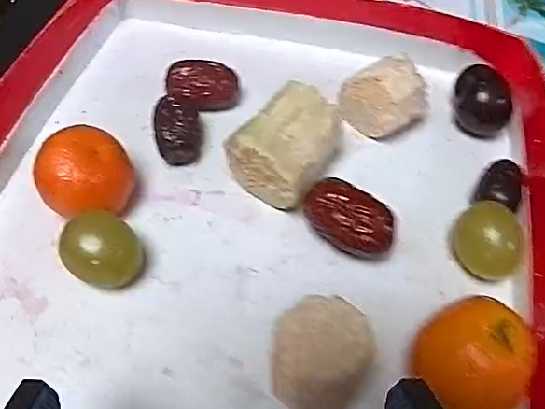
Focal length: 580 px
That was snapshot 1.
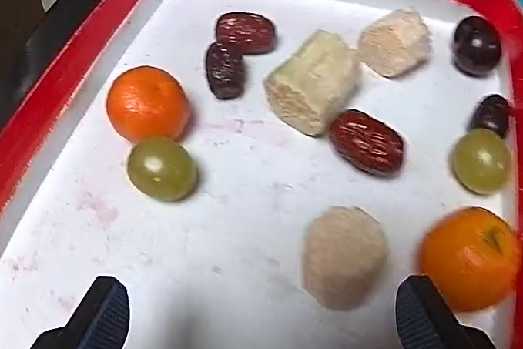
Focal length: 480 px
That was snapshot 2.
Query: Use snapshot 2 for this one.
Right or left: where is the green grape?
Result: Left
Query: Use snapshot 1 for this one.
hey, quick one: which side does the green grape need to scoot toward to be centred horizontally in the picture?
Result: Right
